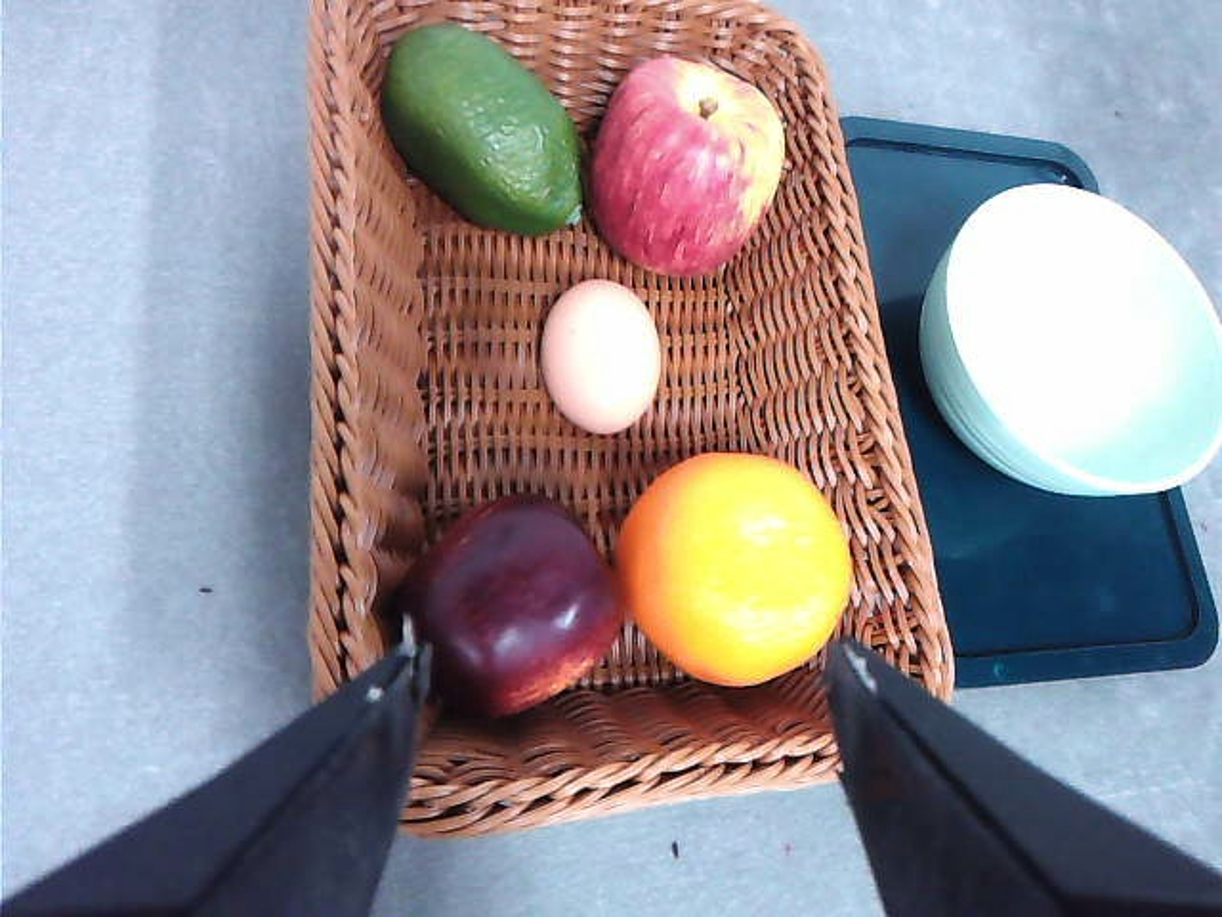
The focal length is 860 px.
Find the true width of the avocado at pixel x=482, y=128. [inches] I'd say 2.2 inches.
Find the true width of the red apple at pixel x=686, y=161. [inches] I'd say 2.7 inches.
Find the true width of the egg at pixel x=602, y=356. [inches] I'd say 1.7 inches.
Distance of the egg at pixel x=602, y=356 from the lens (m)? About 0.304 metres.
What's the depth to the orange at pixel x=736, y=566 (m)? The depth is 0.267 metres.
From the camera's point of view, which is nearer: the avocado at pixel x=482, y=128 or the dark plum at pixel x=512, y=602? The dark plum is closer.
